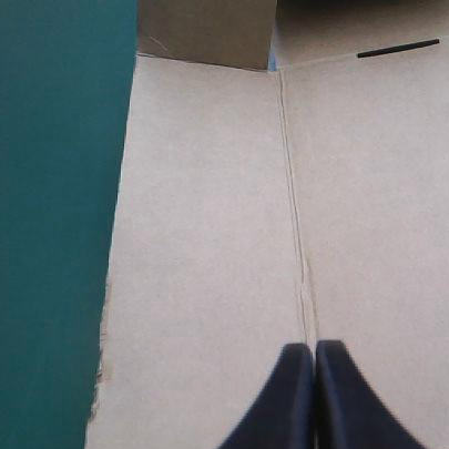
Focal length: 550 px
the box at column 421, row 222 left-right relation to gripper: right
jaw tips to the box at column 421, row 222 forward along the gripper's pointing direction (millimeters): 177
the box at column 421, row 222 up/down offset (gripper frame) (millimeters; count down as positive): 24
